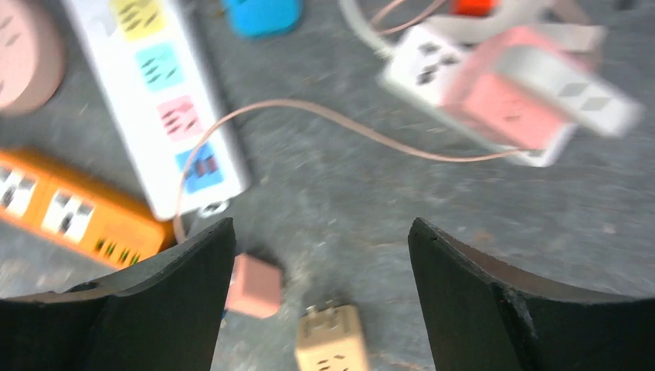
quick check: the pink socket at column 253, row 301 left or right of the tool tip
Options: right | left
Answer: left
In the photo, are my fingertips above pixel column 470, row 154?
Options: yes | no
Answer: no
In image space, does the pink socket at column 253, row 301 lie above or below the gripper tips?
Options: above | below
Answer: below
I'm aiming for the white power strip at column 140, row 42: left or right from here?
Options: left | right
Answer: left
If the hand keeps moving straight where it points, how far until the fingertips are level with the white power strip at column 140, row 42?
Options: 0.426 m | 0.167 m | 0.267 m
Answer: 0.167 m
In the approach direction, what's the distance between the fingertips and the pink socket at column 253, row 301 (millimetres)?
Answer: 16 mm.
